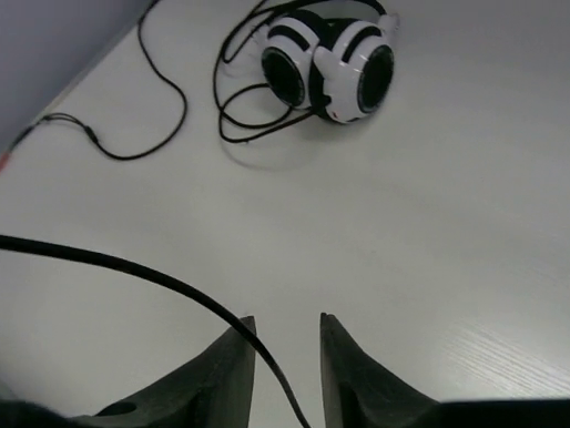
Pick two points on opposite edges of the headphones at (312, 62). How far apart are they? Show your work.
Physical size ≈ 13.9 cm
Edges: (261, 62), (394, 62)
Apparent size = 394 − 261 = 133 px
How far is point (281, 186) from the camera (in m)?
0.469
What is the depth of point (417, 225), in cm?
41.7
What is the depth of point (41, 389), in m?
0.425
